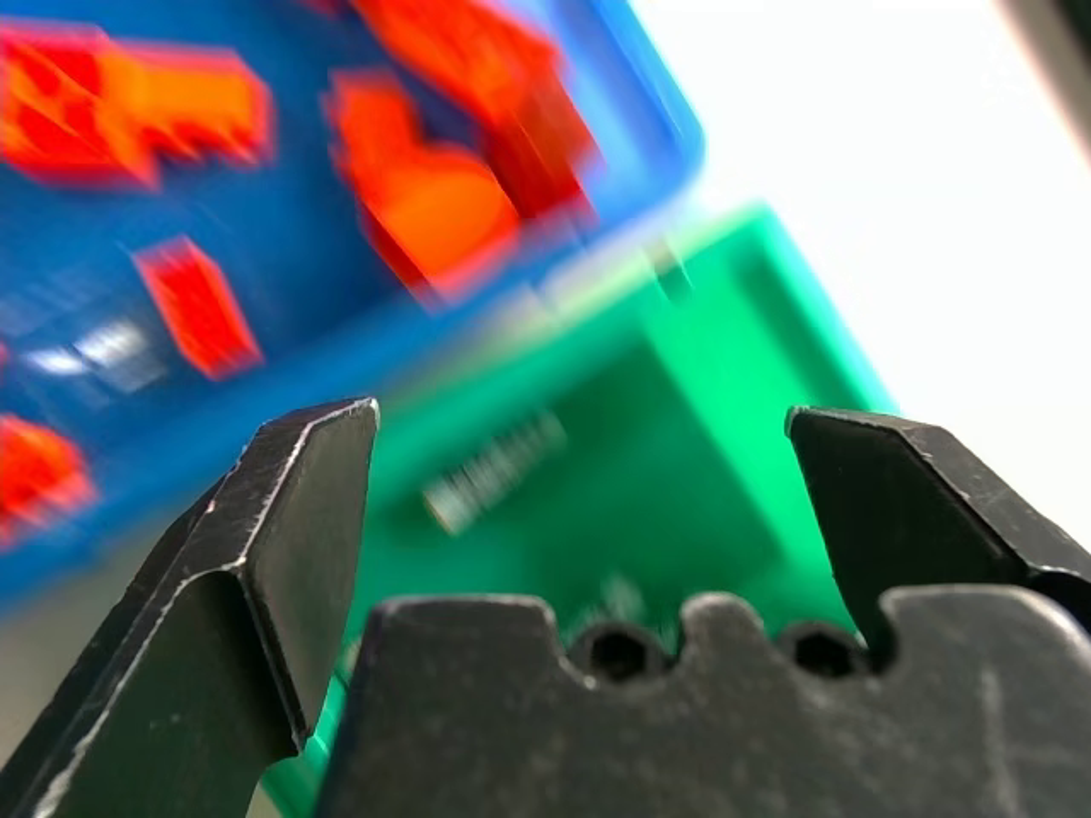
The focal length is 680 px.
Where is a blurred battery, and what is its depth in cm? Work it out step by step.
Location: (491, 474)
Endpoints: (432, 517), (563, 426)
Apparent size = √((563 - 432)² + (517 - 426)²) = 160 px
Real size ≈ 4.4 cm
Distance = focal length · real size / apparent size = 680 · 4.4 / 160 = 18.7 cm
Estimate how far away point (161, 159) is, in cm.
18.5
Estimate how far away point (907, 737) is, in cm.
4.3
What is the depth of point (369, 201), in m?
0.179
